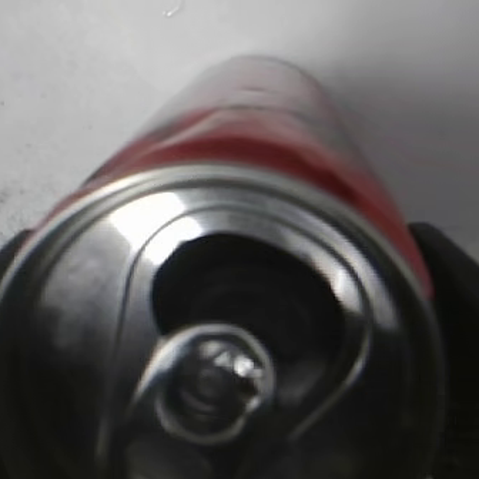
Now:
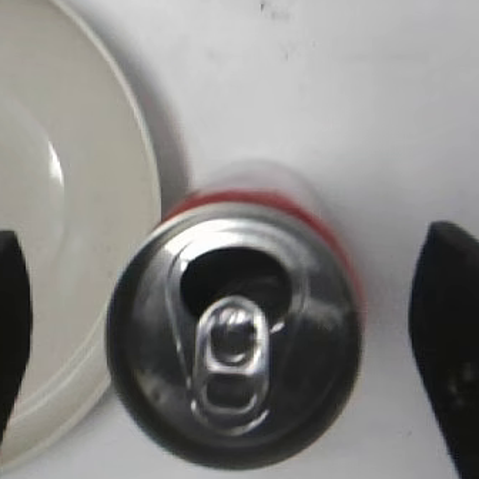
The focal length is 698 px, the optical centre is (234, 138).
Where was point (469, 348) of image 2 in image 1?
on the gripper
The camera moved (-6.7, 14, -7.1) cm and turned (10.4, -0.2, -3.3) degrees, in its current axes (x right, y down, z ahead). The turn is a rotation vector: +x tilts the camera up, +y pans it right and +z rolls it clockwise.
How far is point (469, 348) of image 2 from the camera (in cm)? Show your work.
Match in image 1: it moves with the camera, so can't triangulate
Depth ≈ 10.1 cm
